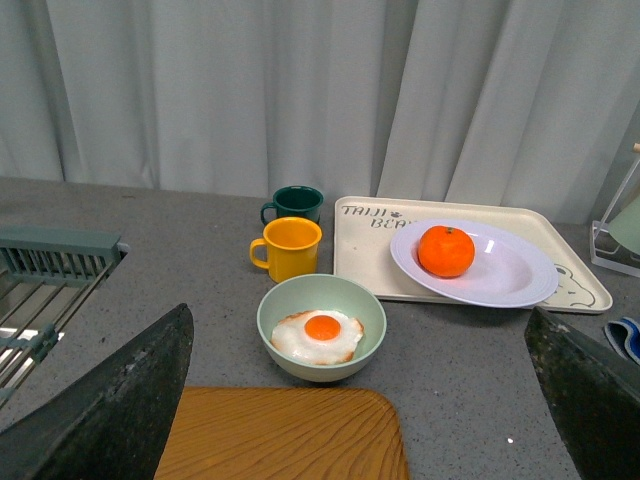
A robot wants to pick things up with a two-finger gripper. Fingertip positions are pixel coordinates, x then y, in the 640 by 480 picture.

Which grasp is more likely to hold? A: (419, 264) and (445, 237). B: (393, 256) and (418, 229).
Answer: A

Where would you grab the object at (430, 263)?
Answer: [[415, 244], [477, 264]]

